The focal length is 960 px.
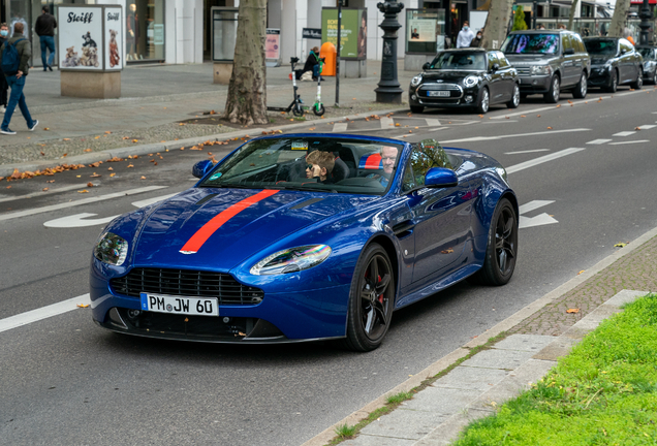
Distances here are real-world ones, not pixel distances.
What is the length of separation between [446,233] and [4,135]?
12.1m

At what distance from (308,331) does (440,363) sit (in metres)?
0.78

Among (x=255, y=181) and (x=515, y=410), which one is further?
(x=255, y=181)

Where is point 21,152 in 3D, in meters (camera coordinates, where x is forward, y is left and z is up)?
(15.25, 4.87, 1.12)

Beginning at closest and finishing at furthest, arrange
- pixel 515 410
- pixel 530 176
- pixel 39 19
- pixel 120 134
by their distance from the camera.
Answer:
pixel 515 410 → pixel 530 176 → pixel 120 134 → pixel 39 19

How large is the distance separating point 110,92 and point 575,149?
11.3 m

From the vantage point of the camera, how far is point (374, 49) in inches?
2031

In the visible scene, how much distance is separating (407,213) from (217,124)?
14030 mm

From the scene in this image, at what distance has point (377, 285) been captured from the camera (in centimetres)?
600

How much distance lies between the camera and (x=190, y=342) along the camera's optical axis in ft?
19.7

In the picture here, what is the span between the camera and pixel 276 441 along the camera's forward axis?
4473 millimetres

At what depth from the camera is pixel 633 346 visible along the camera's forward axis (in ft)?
17.5

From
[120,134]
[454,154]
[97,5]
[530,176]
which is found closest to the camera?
[454,154]

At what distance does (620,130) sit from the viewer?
67.7 ft

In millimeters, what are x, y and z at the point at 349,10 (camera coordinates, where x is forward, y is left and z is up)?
(33469, -737, 7385)

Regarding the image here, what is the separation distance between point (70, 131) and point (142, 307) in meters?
13.0

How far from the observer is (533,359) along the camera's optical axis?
5.21m

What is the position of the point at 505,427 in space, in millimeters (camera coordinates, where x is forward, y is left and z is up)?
(4121, -759, -878)

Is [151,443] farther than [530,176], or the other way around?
[530,176]

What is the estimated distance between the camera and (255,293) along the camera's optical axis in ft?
17.7

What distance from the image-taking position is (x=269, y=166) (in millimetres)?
6891

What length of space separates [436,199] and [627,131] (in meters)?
14.8

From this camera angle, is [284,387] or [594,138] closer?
[284,387]
